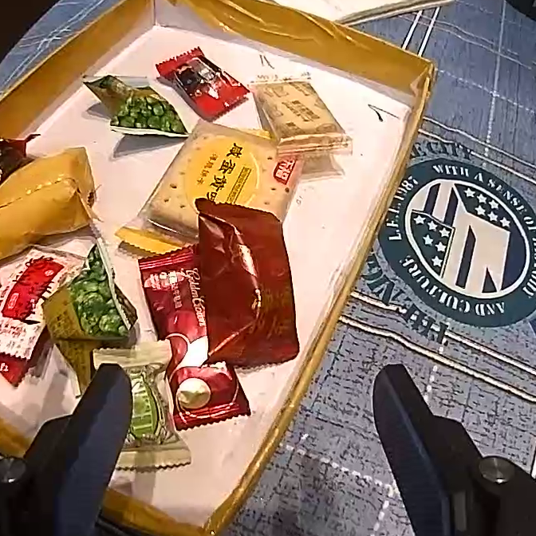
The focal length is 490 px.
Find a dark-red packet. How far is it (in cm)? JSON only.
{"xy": [206, 391], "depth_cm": 21.0}
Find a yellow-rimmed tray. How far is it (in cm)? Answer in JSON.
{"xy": [375, 85], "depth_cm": 33.3}
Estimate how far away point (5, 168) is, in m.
0.26
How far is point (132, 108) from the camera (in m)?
0.28
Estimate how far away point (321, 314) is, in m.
0.24
